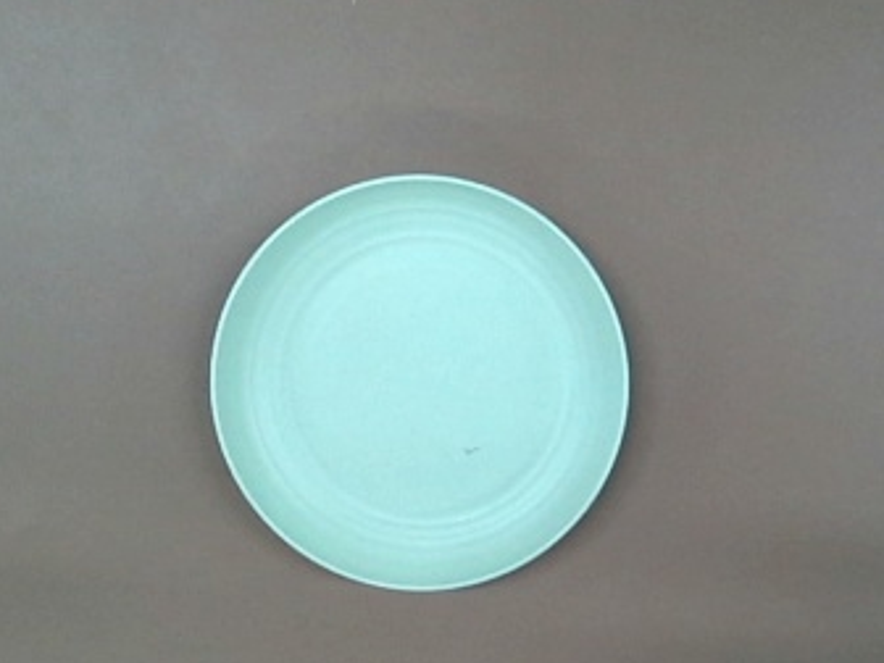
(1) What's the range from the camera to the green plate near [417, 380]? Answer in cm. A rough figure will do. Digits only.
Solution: 57
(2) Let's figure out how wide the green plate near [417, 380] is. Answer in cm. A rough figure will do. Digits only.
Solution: 23
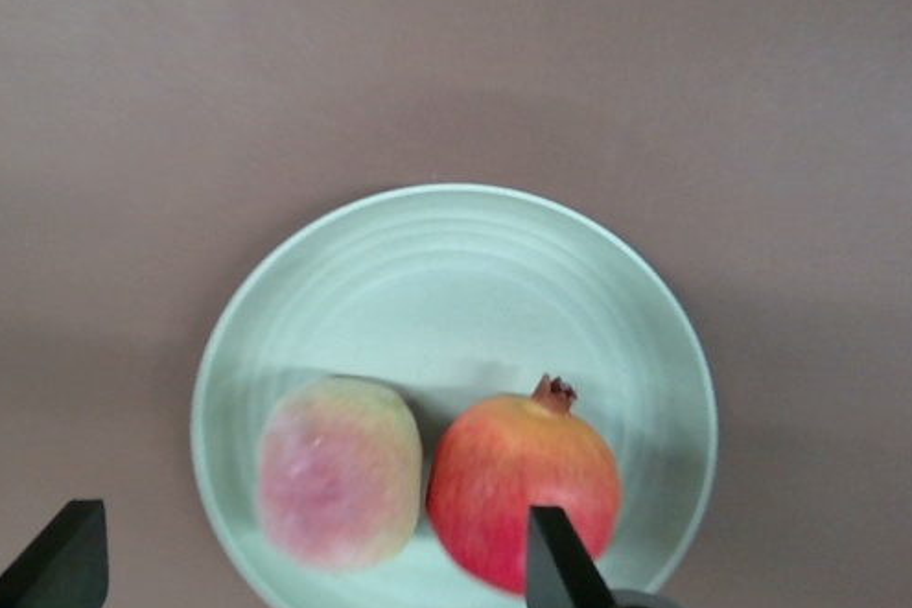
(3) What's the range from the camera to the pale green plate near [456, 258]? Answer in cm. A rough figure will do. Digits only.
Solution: 31
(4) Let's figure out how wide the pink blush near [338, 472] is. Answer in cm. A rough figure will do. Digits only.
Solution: 5
